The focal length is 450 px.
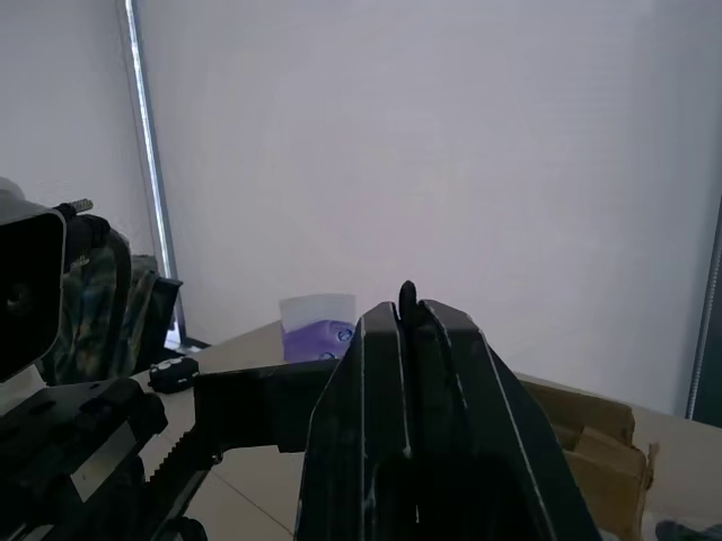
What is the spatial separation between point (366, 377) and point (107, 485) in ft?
0.282

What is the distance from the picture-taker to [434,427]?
0.205 feet

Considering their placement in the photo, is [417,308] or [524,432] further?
[417,308]

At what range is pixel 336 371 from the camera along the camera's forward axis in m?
0.073

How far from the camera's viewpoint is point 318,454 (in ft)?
0.200

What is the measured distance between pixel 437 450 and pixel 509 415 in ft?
0.036

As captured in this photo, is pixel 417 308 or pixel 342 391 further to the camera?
pixel 417 308

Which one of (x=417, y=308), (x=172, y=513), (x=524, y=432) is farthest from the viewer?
(x=172, y=513)

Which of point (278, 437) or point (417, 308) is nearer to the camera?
point (417, 308)

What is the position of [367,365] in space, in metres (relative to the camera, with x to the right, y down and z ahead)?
(0.002, 0.015, 0.070)

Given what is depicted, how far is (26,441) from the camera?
0.356 feet

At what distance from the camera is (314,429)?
64mm

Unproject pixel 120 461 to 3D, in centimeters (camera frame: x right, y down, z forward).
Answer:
(-6.1, 5.0, 11.5)

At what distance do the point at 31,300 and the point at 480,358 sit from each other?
0.112 metres

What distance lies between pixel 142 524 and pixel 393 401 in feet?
0.346

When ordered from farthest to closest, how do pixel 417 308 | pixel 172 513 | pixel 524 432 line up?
1. pixel 172 513
2. pixel 417 308
3. pixel 524 432

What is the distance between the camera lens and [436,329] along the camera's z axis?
7.5cm

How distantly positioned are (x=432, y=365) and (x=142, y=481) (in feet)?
0.339

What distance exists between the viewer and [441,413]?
0.207 ft

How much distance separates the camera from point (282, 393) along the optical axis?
0.129 m

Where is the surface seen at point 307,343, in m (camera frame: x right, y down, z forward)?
(-0.058, 0.089, 0.547)

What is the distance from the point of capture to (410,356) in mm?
73
